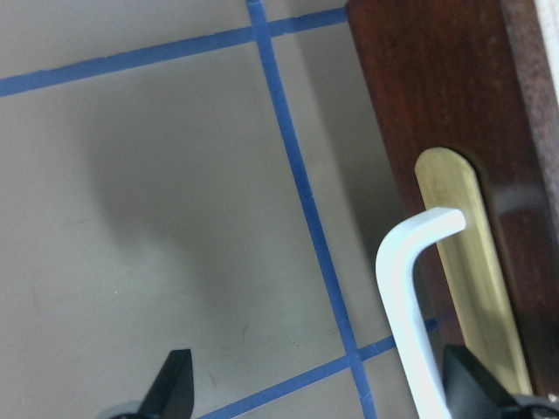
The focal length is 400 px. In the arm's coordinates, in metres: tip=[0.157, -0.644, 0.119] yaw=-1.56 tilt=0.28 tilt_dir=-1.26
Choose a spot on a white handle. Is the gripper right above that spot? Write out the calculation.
White handle: pixel (402, 289)
Spot straight below the gripper: (254, 289)
Gap right in the image ~ 0.032 m
Gap up in the image ~ 0.027 m
Image right, in the arm's axes = (cos(yaw), sin(yaw)) = (cos(-1.56), sin(-1.56)) = (0.011, -1.000)
Image up, in the arm's axes = (-sin(yaw), cos(yaw)) = (1.000, 0.011)
Move = gap right * image right + gap up * image up = 0.032 * (0.011, -1.000) + 0.027 * (1.000, 0.011) = (0.027, -0.032) m
New position = tip + move = (0.157, -0.644) + (0.027, -0.032) = (0.184, -0.676) m
Distance to move = sqrt(0.027**2 + (-0.032)**2) = 0.042 m
Lined up (within 0.02 m)? 0.042 >= 0.02, so no
